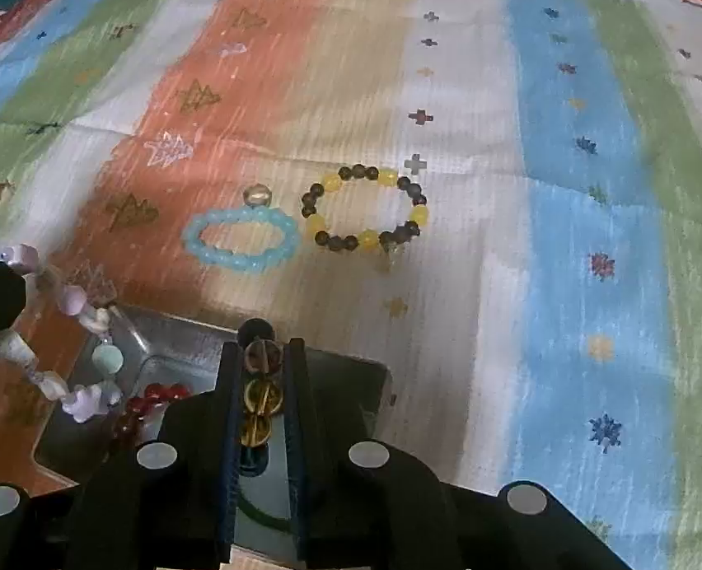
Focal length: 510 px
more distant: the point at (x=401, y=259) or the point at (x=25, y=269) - the point at (x=401, y=259)
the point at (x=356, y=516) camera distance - 0.074 metres
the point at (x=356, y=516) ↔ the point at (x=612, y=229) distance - 0.323 metres
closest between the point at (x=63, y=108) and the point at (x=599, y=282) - the point at (x=599, y=282)
